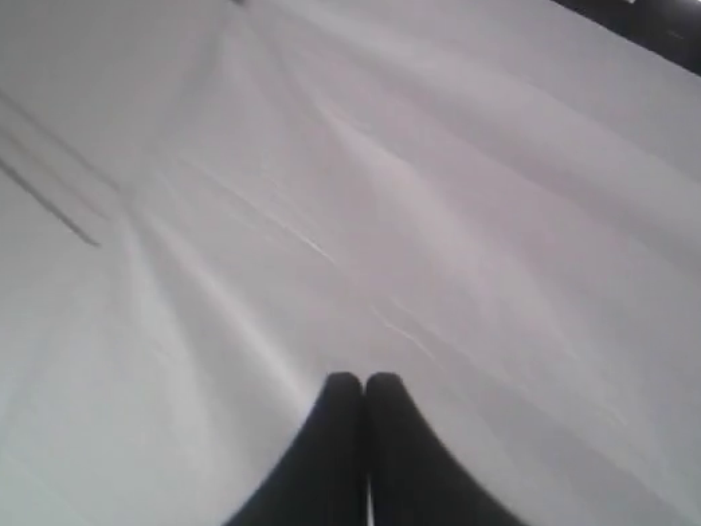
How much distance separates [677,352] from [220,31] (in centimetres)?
45.0

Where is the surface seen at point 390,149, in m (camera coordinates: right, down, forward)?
(0.032, -0.092, 0.534)

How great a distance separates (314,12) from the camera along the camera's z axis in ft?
1.836

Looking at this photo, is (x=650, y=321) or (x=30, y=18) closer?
(x=650, y=321)

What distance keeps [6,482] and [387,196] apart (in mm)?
416

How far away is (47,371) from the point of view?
1.939 feet

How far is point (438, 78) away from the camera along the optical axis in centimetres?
52.8

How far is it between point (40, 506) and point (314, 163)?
0.376 metres

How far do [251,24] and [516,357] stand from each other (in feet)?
1.179

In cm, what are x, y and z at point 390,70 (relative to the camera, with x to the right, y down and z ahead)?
(3.2, -15.8, 53.9)

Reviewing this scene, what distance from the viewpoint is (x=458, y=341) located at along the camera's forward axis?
1.648 feet

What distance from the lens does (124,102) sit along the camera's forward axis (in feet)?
1.973

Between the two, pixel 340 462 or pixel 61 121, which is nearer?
pixel 340 462

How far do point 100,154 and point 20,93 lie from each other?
0.112 metres

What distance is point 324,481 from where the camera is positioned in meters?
0.086

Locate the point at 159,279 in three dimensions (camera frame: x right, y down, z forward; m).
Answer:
(-0.165, 0.014, 0.572)

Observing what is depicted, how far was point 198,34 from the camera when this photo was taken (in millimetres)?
590

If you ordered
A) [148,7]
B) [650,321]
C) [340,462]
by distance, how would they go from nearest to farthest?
[340,462] < [650,321] < [148,7]

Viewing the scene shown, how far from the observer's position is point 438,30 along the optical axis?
0.531 meters

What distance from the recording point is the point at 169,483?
0.546 m

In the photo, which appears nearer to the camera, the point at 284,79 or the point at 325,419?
the point at 325,419

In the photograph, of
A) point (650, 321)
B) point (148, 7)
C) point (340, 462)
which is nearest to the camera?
point (340, 462)
